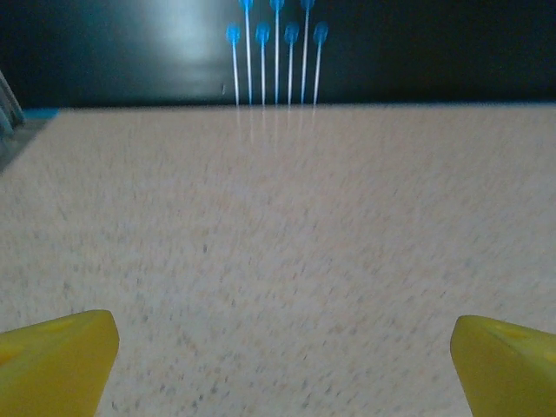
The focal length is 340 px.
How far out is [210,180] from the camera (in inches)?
13.34

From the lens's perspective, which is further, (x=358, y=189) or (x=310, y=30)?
(x=310, y=30)

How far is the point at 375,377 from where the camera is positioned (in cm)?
20.1

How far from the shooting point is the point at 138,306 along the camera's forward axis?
0.769 feet

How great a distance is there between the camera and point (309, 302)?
0.238m

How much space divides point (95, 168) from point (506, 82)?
557 millimetres

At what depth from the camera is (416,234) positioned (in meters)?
0.287

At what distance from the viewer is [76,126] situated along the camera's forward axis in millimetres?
417

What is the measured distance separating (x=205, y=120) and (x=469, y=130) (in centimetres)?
33.2

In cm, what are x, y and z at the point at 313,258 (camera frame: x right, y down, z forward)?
(2.8, 4.0, 26.7)

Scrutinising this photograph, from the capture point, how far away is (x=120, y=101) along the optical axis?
47.0 centimetres

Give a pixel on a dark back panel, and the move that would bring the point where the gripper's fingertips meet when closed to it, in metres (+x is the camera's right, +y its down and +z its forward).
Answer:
(391, 53), offset (0.150, -0.241, 0.356)

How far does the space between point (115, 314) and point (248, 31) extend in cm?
35.7

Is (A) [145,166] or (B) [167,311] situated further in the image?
(A) [145,166]

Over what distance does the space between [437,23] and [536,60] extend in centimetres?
16.5

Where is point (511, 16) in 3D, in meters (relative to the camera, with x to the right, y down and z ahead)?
(0.297, -0.245, 0.427)

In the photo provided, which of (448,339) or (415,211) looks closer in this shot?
(448,339)

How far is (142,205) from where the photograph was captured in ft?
1.019
